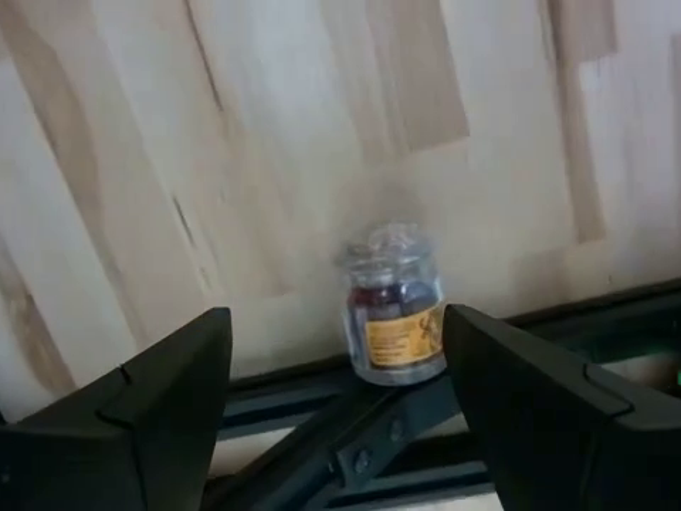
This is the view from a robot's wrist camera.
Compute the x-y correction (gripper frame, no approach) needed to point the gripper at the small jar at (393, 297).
right: 0.023 m; down: 0.021 m
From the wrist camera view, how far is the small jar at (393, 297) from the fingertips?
around 0.067 m
